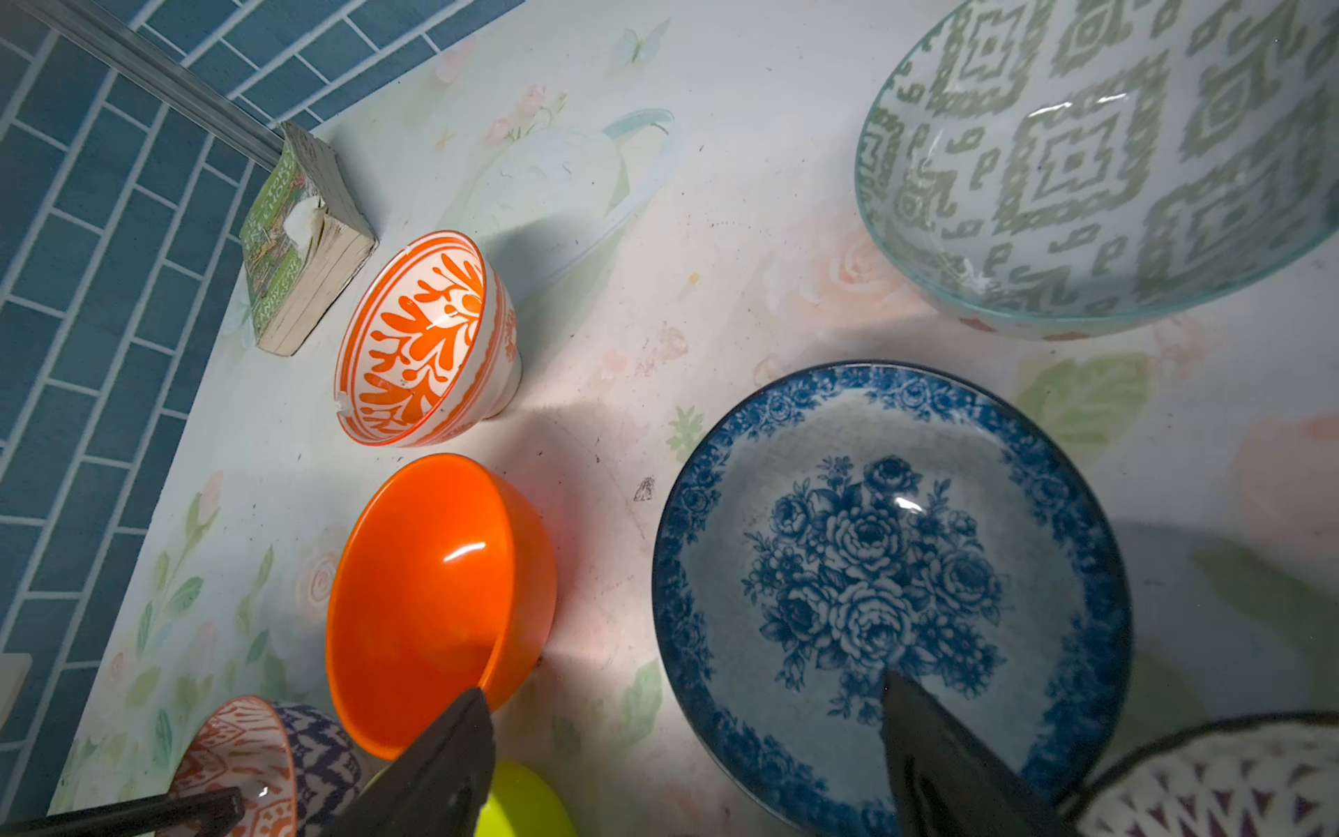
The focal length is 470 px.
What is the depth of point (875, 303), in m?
0.202
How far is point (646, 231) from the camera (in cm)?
27.2
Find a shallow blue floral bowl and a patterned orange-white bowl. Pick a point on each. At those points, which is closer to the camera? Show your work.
Shallow blue floral bowl: at (886, 530), depth ~ 16.7 cm
Patterned orange-white bowl: at (429, 364), depth ~ 28.2 cm
Comparison: 16.7 < 28.2
Closer: shallow blue floral bowl
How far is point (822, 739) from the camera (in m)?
0.144
